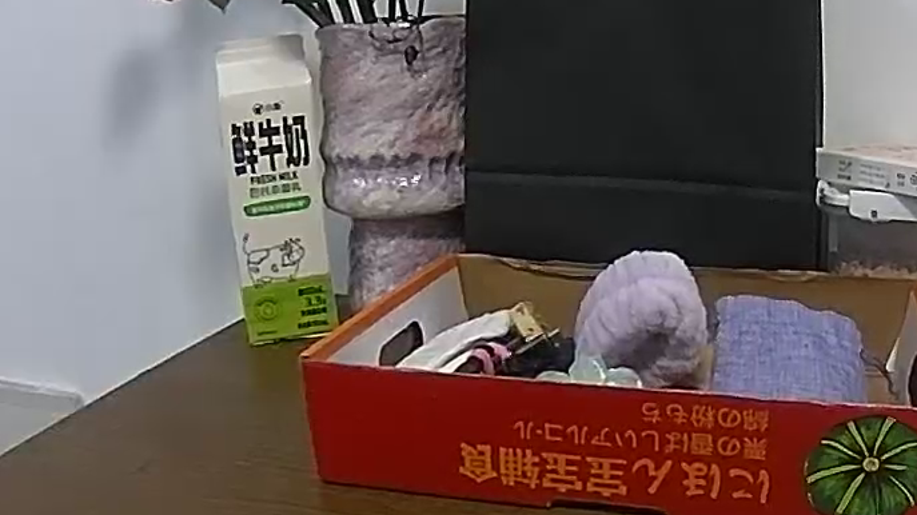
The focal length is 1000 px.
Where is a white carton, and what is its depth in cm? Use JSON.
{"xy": [266, 88], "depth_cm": 69.4}
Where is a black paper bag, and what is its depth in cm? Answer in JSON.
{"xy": [644, 35], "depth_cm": 64.4}
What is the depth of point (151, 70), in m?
0.899
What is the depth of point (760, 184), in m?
0.645
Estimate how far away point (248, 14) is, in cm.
84.6
